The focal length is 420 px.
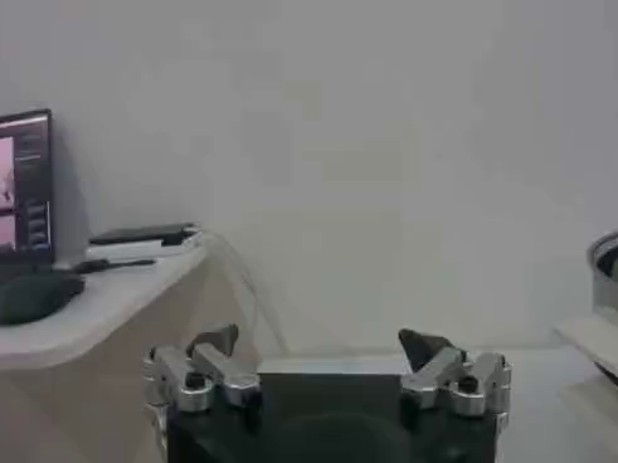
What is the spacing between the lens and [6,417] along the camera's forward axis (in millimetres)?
791

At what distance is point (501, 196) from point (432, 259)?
0.434ft

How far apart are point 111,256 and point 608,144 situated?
0.71m

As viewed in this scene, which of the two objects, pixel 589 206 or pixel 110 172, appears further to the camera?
pixel 110 172

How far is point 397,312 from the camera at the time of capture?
2.119 feet

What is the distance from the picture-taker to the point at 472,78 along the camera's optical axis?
0.58 m

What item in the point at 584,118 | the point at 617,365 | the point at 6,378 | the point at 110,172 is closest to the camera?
the point at 617,365

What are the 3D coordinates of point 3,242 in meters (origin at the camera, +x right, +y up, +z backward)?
(-0.502, -0.018, -0.668)

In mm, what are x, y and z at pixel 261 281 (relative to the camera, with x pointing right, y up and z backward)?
(-78, -81, -674)

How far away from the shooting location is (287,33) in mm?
610

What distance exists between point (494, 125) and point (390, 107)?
5.70 inches

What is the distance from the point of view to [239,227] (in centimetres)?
66.7

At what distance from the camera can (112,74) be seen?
667 mm

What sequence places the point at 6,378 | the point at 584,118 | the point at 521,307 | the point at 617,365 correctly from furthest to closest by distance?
the point at 6,378 > the point at 521,307 > the point at 584,118 > the point at 617,365

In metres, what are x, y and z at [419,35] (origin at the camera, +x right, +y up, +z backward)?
(0.153, 0.272, -0.580)

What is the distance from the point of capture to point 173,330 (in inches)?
27.94

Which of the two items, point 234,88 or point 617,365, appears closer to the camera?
point 617,365

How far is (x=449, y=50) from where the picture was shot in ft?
1.89

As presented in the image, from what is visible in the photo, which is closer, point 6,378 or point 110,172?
point 110,172

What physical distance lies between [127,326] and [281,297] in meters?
0.28

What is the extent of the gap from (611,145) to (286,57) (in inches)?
18.30

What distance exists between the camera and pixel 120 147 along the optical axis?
0.68 metres

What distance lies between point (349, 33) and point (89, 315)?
0.49m
